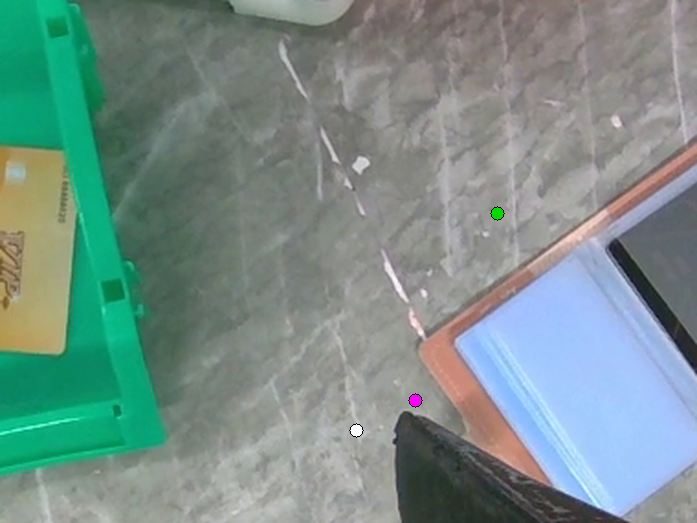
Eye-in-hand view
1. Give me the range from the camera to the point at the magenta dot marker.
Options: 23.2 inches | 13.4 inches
13.4 inches
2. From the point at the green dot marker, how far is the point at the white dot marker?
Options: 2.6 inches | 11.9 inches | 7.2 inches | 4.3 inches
4.3 inches
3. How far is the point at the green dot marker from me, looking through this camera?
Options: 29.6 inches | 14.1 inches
14.1 inches
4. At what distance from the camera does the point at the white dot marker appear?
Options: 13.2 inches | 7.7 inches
13.2 inches
